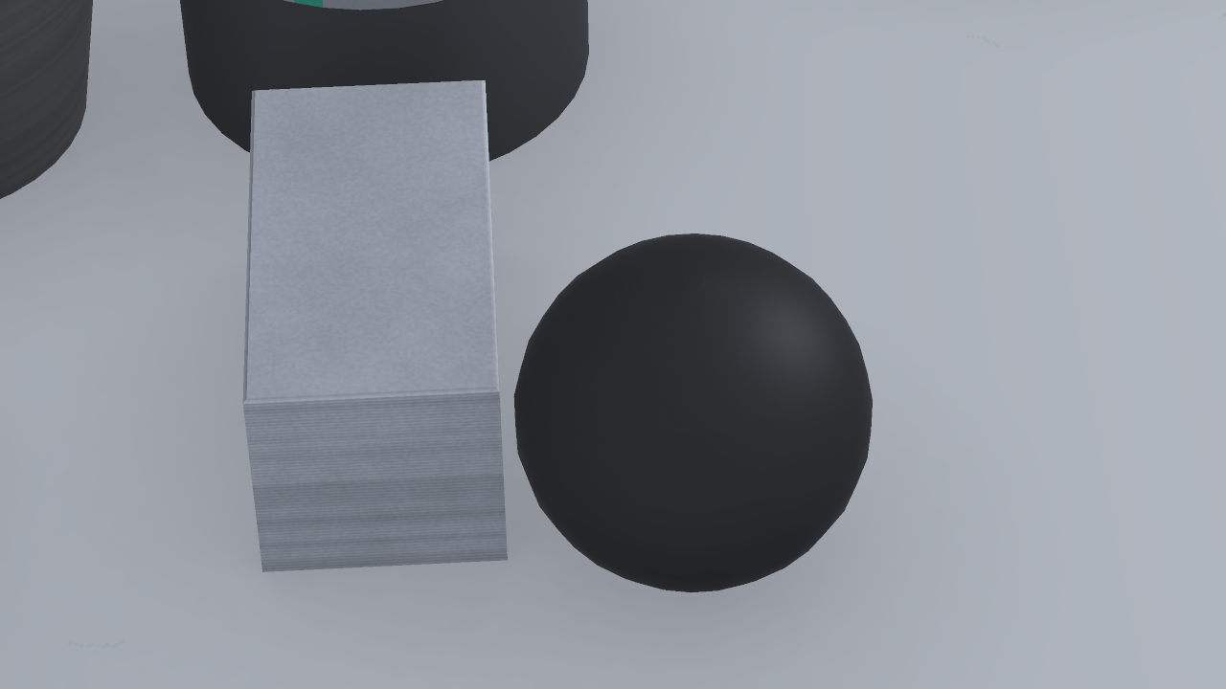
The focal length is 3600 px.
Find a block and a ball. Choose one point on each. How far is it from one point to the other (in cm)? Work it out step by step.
Block: at (373, 328), depth ≈ 57.0 cm
Ball: at (692, 412), depth ≈ 54.3 cm
Gap in the image plane ≈ 5.2 cm
Depth gap = 57.0 − 54.3 = 2.7 cm
Distance = √(gap in the image plane² + depth gap²) = √(5.2² + 2.7²) = 5.9 cm
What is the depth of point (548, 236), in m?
0.645
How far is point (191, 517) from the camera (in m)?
0.595
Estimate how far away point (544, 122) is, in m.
0.665
